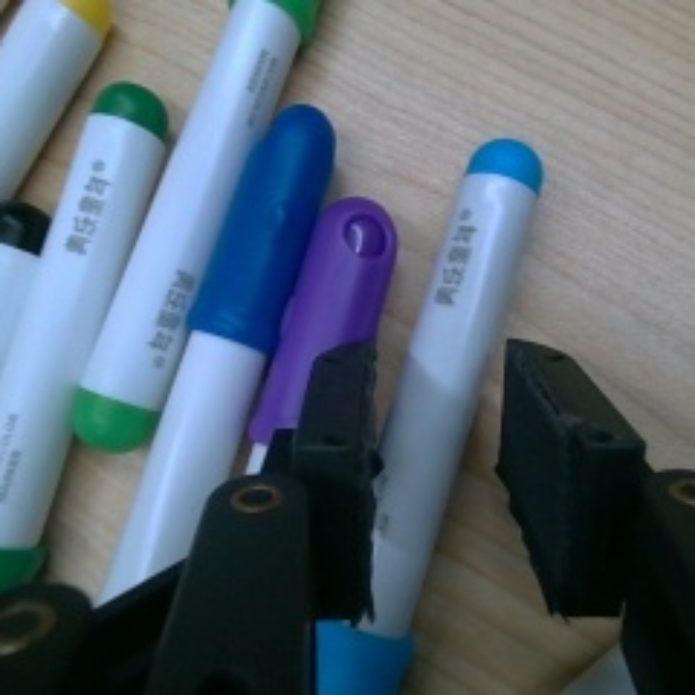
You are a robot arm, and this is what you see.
If the robot collected items in top-down order as shown in the photo, which of the blue cap @ (288, 166) or the magenta-capped marker @ (331, 317) would be collected later?
A) the blue cap B) the magenta-capped marker
Answer:
B
If the robot must leave behind whichever item appears nearer the bottom of the photo, which of the magenta-capped marker @ (331, 317) or the blue cap @ (288, 166) does it take?
A) the blue cap B) the magenta-capped marker
Answer:
A
